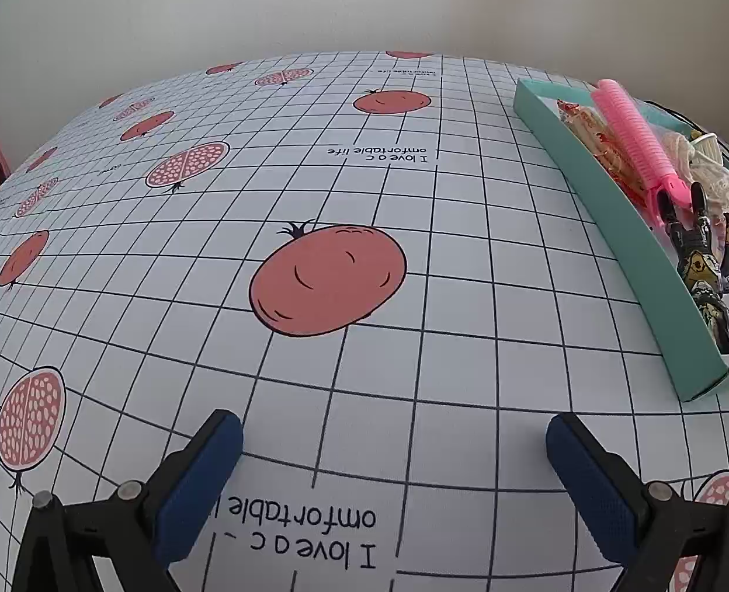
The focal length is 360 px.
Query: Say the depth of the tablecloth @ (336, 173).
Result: 21.6 cm.
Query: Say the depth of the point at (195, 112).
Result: 33.6 cm.
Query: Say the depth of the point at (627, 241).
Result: 14.7 cm.
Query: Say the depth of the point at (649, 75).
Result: 34.2 cm.
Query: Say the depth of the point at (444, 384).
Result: 12.4 cm.
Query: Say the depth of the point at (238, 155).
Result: 24.7 cm.
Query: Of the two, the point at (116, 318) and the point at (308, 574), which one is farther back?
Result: The point at (116, 318).
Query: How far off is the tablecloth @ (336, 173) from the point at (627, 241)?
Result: 17.4 cm.
